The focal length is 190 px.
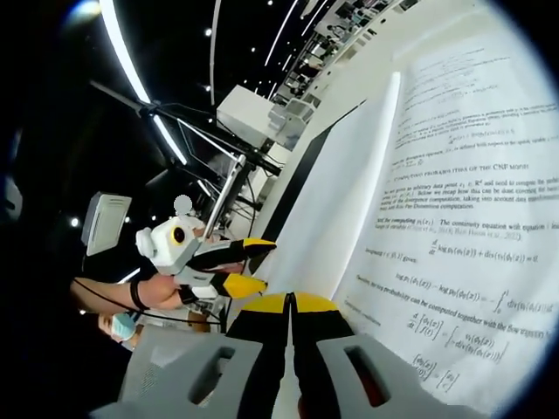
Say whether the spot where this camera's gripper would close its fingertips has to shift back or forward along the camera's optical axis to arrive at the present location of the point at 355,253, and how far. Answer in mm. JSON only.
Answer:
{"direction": "back", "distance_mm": 21}

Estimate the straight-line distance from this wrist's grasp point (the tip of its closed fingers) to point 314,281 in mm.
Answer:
20

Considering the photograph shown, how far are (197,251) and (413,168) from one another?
288 mm

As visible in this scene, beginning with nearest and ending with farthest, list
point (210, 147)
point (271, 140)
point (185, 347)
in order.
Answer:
point (185, 347) → point (210, 147) → point (271, 140)

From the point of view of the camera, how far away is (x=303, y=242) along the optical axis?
0.609ft

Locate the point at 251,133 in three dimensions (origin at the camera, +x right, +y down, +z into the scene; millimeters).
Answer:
(-862, -1987, 4200)

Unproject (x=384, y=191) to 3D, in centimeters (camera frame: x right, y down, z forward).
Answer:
(6.2, -1.4, 10.5)

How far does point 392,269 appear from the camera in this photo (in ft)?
0.242

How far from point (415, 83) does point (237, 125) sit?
187.53 inches

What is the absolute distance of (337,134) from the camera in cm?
26.5

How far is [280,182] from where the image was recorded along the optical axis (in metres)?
0.496

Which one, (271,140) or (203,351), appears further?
(271,140)

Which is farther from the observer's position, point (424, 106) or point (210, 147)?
point (210, 147)

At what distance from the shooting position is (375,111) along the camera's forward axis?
0.169 meters

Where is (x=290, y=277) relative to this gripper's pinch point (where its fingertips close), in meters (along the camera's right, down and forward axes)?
(-0.001, 0.000, 0.046)

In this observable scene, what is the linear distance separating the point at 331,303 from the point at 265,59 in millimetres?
6016

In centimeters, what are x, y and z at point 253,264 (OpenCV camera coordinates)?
(-6.0, 9.2, 32.4)

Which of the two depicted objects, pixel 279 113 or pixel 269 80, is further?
pixel 269 80

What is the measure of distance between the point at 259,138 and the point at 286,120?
1.067 m

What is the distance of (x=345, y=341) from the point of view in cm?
5.6

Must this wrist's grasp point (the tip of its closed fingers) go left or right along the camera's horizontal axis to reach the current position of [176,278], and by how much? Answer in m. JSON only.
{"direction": "left", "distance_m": 0.155}

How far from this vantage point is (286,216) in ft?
0.965

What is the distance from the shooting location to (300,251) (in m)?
0.180

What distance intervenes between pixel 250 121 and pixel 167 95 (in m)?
2.125

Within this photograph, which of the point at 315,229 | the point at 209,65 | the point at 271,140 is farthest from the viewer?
the point at 271,140

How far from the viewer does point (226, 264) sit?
0.273 m

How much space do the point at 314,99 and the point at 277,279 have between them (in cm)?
327.1
